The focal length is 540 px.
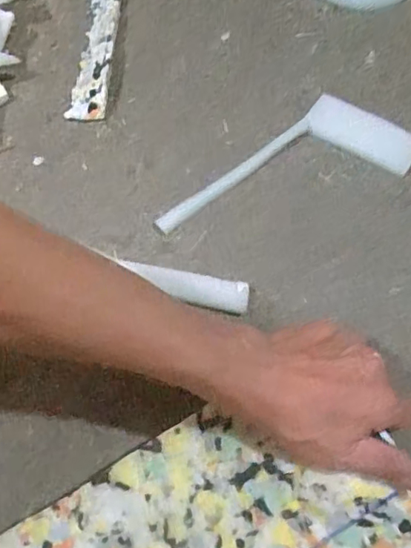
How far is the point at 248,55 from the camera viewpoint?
0.60 metres

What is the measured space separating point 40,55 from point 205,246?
0.30 m

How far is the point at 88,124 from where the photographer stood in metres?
0.56

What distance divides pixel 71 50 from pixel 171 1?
15.6cm

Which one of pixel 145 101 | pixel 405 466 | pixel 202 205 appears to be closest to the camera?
pixel 405 466

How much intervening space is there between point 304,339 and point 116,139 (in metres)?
0.31

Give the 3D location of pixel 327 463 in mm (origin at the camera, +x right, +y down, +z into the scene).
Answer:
(76, 118, 334)

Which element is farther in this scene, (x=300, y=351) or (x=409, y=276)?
(x=409, y=276)

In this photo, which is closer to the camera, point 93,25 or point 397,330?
point 397,330

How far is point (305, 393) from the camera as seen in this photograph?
12.86 inches

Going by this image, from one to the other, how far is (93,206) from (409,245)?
11.74 inches

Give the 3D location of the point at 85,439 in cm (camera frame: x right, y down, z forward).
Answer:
(-9.4, 13.0, 41.8)

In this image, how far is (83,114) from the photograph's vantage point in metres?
0.55

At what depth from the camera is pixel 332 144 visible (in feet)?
1.81

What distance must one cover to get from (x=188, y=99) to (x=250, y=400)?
37.7 cm

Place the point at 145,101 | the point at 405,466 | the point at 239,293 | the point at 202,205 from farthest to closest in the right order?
the point at 145,101 → the point at 202,205 → the point at 239,293 → the point at 405,466

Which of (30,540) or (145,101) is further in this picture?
(145,101)

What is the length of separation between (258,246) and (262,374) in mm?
197

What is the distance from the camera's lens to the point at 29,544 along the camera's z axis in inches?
13.40

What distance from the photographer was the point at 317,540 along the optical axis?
337 millimetres

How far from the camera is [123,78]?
581 millimetres

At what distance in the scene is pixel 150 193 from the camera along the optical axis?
0.52 metres

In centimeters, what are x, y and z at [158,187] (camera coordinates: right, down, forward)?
(-4.5, -8.2, 52.3)
